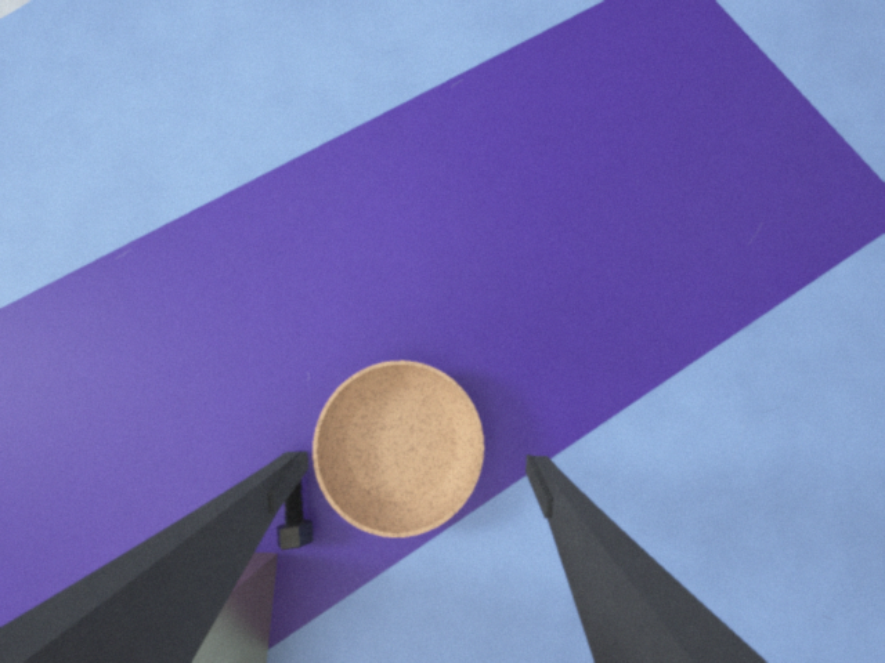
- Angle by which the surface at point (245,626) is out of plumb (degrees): 0
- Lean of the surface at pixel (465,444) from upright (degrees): 39
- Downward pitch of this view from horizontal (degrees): 78
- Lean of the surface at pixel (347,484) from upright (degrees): 41
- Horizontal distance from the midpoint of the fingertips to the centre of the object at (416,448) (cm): 1.1
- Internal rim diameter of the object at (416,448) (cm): 8.0
